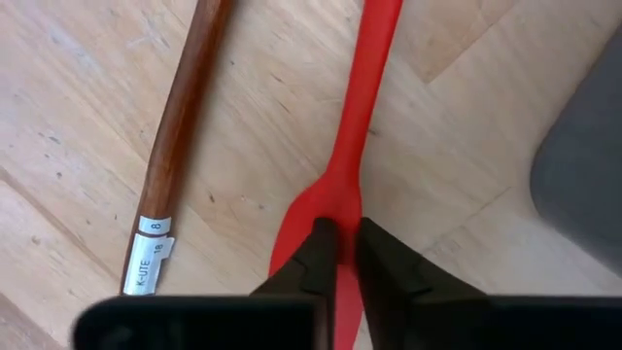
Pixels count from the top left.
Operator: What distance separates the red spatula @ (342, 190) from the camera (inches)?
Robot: The depth of the red spatula @ (342, 190) is 4.1 inches.
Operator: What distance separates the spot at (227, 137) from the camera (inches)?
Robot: The depth of the spot at (227, 137) is 4.3 inches.
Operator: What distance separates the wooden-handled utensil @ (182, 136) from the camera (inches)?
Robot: The depth of the wooden-handled utensil @ (182, 136) is 4.1 inches.
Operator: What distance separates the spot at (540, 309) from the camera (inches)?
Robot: The depth of the spot at (540, 309) is 1.4 inches.
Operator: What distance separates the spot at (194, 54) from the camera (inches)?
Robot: The depth of the spot at (194, 54) is 3.8 inches.
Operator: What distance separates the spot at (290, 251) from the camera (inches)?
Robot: The depth of the spot at (290, 251) is 4.5 inches.
